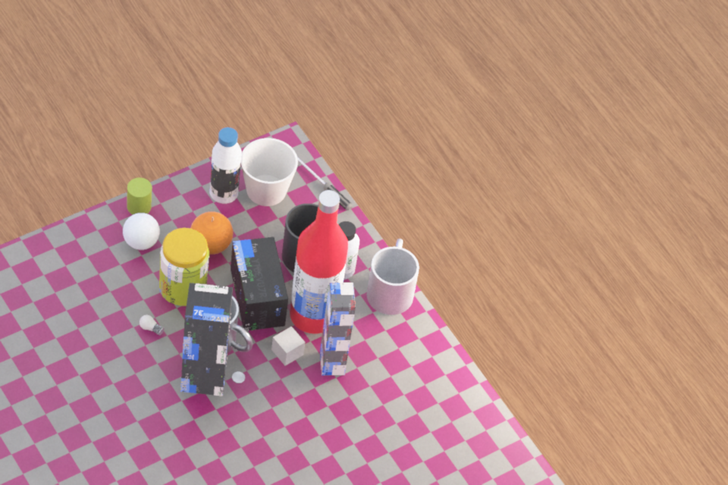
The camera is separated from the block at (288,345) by 3.57 meters.
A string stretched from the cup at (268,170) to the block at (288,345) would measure 0.36 meters.
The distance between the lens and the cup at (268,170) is 3.80 meters.
